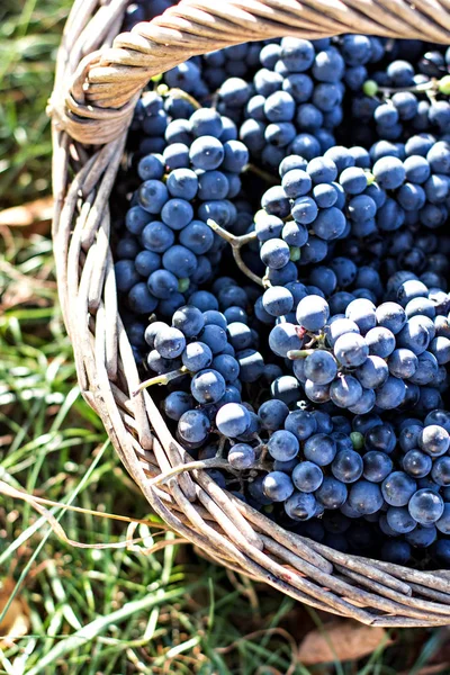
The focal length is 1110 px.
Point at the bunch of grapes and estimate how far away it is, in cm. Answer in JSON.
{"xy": [181, 213], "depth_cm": 50.8}
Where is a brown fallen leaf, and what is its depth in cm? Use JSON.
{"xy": [341, 642], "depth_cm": 56.6}
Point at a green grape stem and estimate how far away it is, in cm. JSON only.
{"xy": [237, 248], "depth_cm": 50.5}
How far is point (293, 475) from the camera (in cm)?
47.1
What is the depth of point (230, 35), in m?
0.465
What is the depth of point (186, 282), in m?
0.517
